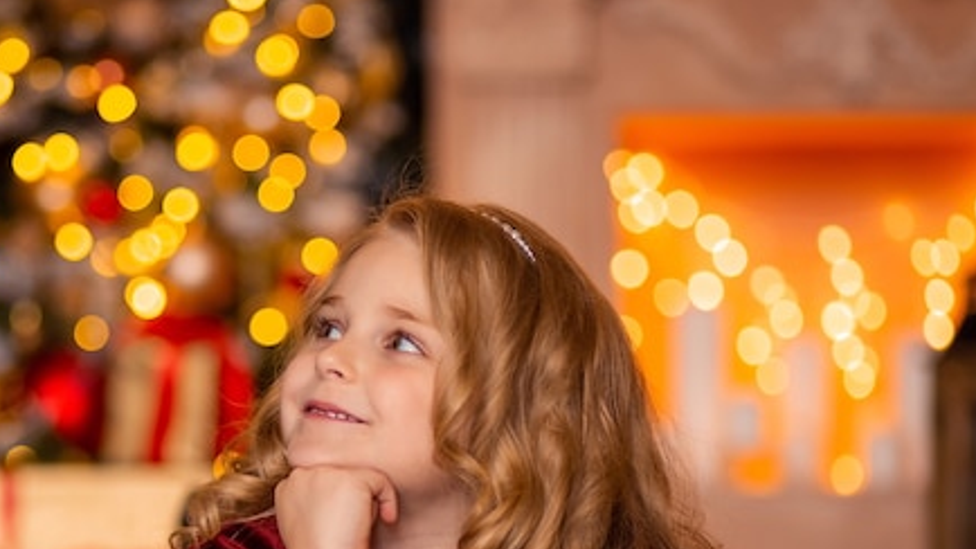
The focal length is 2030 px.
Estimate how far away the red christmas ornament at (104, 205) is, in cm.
380.7
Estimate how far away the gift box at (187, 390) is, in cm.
367.2
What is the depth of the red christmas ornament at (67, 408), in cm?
372.9
